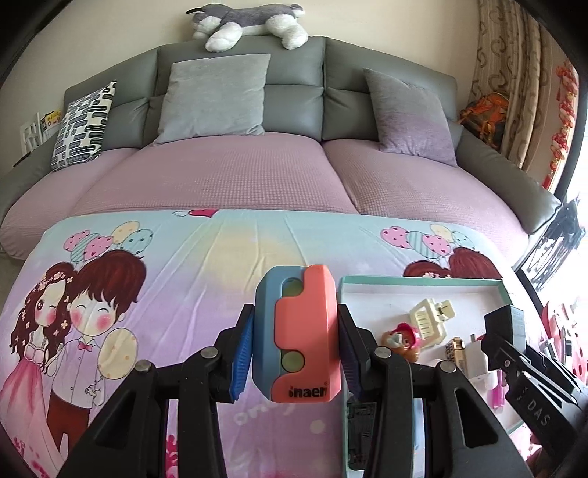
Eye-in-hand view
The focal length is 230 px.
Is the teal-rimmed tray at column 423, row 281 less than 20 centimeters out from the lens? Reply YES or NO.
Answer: NO
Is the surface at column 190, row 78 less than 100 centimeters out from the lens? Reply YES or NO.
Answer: YES
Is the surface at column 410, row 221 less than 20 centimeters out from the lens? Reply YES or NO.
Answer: NO
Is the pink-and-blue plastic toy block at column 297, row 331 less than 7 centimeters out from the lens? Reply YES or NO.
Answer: NO
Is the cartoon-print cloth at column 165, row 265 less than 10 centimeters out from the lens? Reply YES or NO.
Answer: NO
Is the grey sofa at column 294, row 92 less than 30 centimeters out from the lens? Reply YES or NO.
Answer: NO
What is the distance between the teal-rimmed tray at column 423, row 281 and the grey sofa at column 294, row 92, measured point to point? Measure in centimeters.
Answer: 84.8 centimeters
